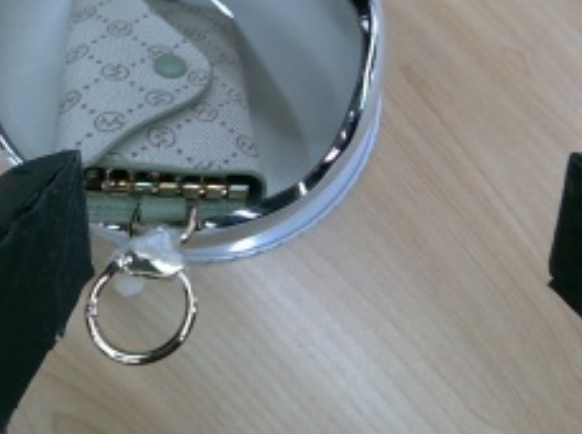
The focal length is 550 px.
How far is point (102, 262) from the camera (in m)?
0.231
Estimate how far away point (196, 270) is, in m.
0.237
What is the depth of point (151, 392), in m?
0.221
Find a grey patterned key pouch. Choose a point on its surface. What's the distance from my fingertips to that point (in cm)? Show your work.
Where the fingertips would meet: pixel (314, 173), depth ~ 11.2 cm
Grey patterned key pouch: pixel (153, 107), depth ~ 16.3 cm
Ahead = object depth - fingertip depth = 16.3 - 11.2 = 5.1 cm
Right of the fingertips ~ -4.3 cm
Down from the fingertips ~ -1.7 cm
Total distance = sqrt(ahead**2 + right**2 + down**2) = sqrt(5.1**2 + (-4.3)**2 + (-1.7)**2) = 6.9 cm
